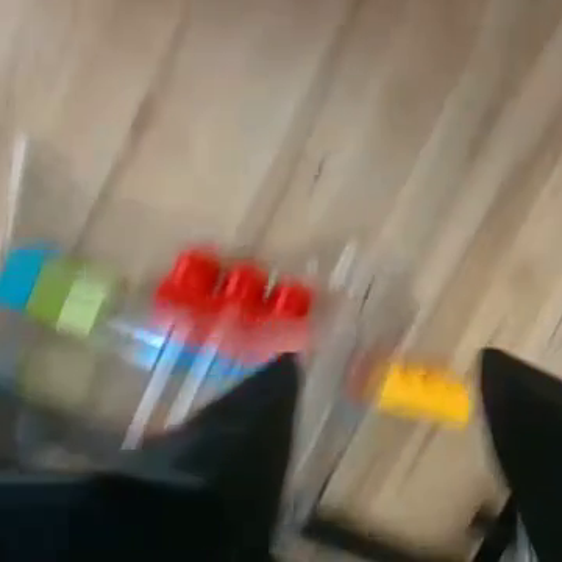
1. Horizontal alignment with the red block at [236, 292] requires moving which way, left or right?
left
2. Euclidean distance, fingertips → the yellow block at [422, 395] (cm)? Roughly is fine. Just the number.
25
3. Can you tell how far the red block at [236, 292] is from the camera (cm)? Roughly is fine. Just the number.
34
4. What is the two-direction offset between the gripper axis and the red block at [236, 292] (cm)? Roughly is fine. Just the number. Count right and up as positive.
[-8, -6]
